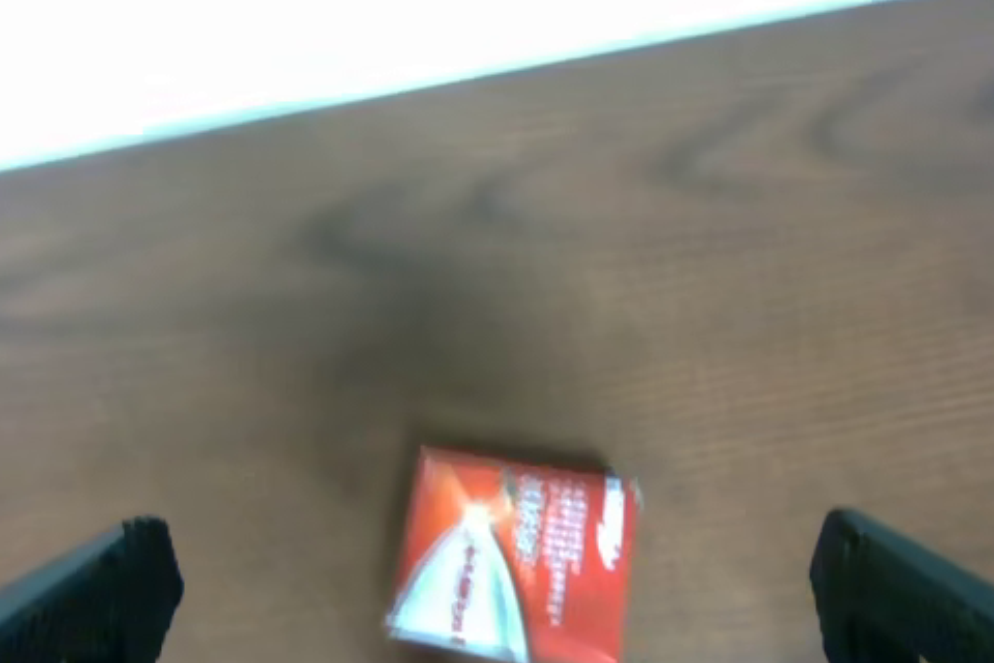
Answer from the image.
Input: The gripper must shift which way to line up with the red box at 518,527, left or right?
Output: That's right.
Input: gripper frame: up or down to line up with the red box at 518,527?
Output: Move the gripper down.
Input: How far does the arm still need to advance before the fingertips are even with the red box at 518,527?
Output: Estimated 12.4 cm.
